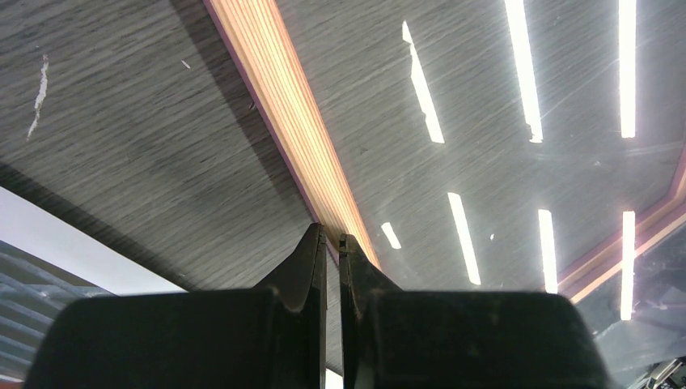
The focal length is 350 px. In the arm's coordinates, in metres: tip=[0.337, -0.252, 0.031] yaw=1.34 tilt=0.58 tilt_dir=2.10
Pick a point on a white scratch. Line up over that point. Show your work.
White scratch: pixel (44, 69)
Spot straight below the gripper: (316, 215)
Gap right in the image ≈ -0.083 m
Gap up in the image ≈ 0.071 m
Image right, in the arm's axes = (cos(yaw), sin(yaw)) = (cos(1.34), sin(1.34)) = (0.229, 0.973)
Image up, in the arm's axes = (-sin(yaw), cos(yaw)) = (-0.973, 0.229)
Move = gap right * image right + gap up * image up = -0.083 * (0.229, 0.973) + 0.071 * (-0.973, 0.229) = (-0.088, -0.065) m
Goal = tip + move = (0.337, -0.252) + (-0.088, -0.065) = (0.249, -0.317) m
Distance to move = sqrt((-0.088)^2 + (-0.065)^2) = 0.109 m
Already lined up (within 0.02 m)? 0.109 >= 0.02, so no
